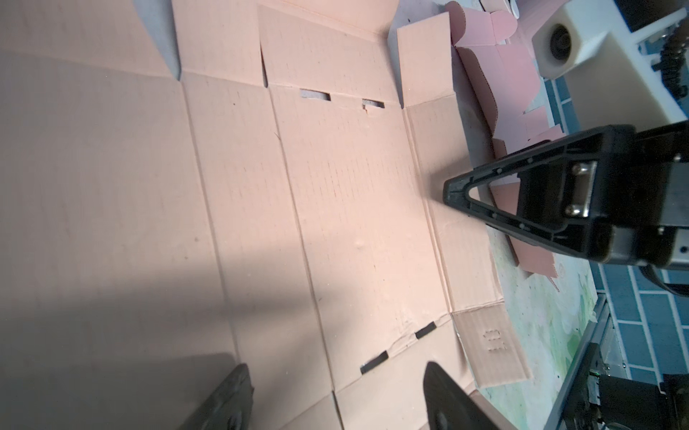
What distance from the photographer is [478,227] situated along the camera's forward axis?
0.596 feet

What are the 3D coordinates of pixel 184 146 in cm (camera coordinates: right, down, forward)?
(-6.2, -3.4, 9.9)

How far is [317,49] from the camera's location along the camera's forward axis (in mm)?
150

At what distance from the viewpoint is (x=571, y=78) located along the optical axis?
153 mm

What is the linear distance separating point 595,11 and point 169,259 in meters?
0.24

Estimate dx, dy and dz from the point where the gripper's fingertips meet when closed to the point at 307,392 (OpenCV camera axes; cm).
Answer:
(-1.2, 1.8, 1.9)

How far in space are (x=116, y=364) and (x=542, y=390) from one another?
383mm

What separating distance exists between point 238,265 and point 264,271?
12 millimetres

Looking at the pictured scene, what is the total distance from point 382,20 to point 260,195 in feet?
0.55

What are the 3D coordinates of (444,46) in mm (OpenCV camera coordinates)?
(78, -126, 173)

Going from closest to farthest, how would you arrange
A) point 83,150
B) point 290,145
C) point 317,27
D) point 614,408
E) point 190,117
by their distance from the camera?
1. point 83,150
2. point 190,117
3. point 290,145
4. point 317,27
5. point 614,408

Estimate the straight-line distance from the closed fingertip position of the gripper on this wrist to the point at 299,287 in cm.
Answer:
4.0

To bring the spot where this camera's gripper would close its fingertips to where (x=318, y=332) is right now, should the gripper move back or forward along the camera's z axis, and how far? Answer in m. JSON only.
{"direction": "forward", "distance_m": 0.027}

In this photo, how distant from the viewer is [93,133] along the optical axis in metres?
0.08

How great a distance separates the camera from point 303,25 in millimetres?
146

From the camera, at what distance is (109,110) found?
0.09 metres

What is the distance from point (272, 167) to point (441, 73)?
0.15 m

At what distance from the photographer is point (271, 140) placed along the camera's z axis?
122mm

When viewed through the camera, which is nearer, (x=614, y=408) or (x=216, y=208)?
(x=216, y=208)

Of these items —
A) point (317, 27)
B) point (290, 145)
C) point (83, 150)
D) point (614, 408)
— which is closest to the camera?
point (83, 150)

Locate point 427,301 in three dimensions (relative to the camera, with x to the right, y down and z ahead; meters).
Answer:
(0.067, 0.045, 0.174)

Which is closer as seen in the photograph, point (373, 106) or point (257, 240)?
point (257, 240)

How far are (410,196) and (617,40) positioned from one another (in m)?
0.13

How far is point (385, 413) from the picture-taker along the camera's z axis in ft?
0.45

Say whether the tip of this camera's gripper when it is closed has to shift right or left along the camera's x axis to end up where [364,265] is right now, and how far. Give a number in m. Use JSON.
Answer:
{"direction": "right", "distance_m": 0.018}

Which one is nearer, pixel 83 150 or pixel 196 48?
pixel 83 150

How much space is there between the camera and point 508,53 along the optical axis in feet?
1.16
